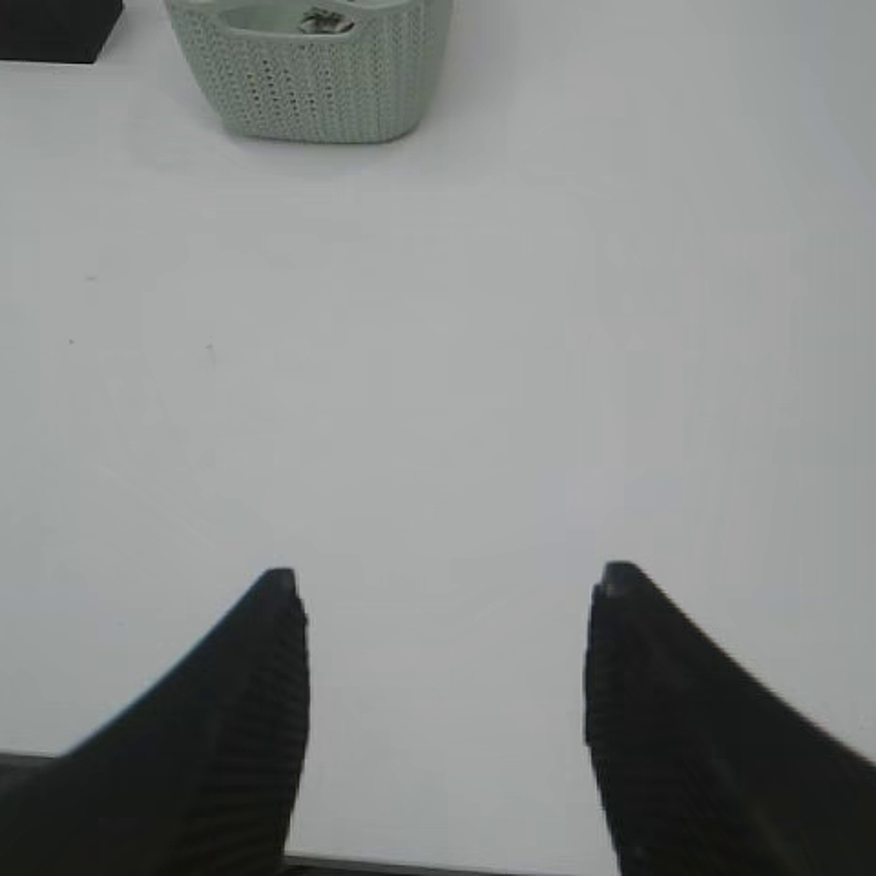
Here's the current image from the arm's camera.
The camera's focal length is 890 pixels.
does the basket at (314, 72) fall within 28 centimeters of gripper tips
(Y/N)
N

